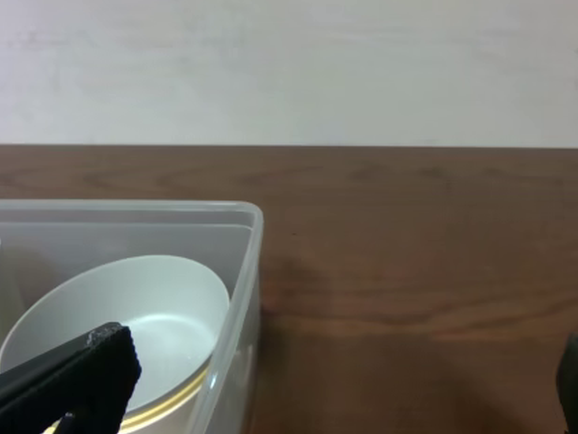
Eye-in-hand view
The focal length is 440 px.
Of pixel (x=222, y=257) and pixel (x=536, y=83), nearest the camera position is pixel (x=222, y=257).
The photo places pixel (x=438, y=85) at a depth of 0.546 m.
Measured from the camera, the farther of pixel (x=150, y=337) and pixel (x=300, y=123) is pixel (x=300, y=123).
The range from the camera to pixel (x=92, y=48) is 0.574 m.
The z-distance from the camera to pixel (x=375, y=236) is 0.427 m.
